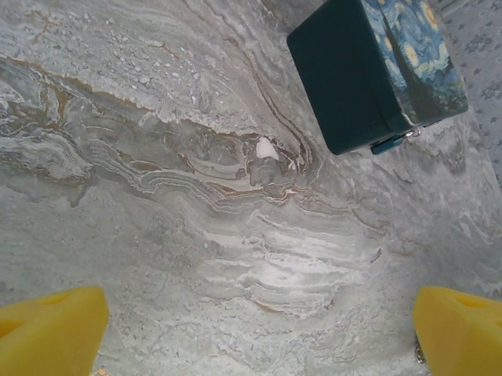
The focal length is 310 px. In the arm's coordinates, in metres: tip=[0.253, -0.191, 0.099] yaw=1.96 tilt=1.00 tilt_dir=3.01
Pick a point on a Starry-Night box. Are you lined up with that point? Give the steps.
Starry-Night box: at (369, 70)
Going straight down, the gripper lands at: (156, 305)
Gap right in the picture ≈ 0.121 m
Gap up in the picture ≈ 0.169 m
Picture right, in the arm's axes = (cos(yaw), sin(yaw)) = (cos(1.96), sin(1.96)) = (-0.379, 0.925)
Picture up, in the arm's axes = (-sin(yaw), cos(yaw)) = (-0.925, -0.379)
Move = gap right · picture right + gap up · picture up = 0.121 · (-0.379, 0.925) + 0.169 · (-0.925, -0.379) = (-0.202, 0.048) m
New position = tip + move = (0.253, -0.191) + (-0.202, 0.048) = (0.051, -0.143) m
Distance to move = √((-0.202)² + 0.048²) = 0.208 m
Lined up (within 0.02 m)? 0.208 ≥ 0.02, so no
